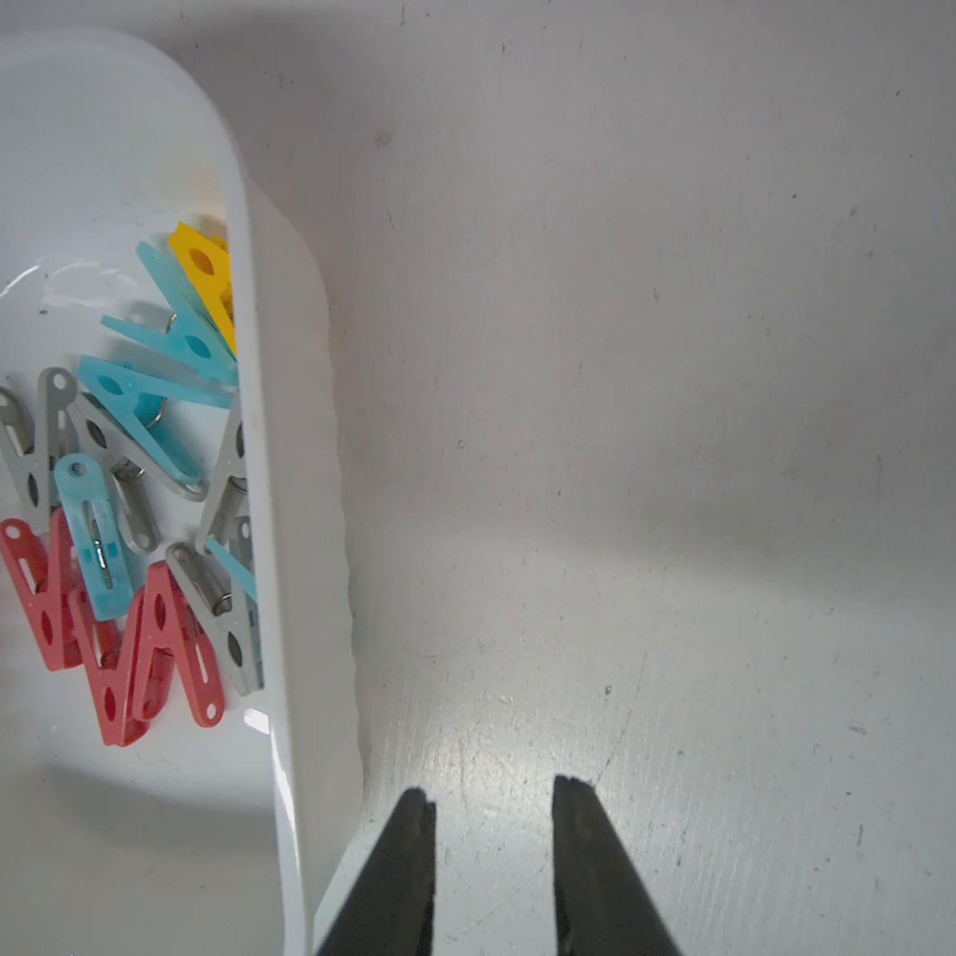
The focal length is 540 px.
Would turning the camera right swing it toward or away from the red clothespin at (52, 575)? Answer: away from
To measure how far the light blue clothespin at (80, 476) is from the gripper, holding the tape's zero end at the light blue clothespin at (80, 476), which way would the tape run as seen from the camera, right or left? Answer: right
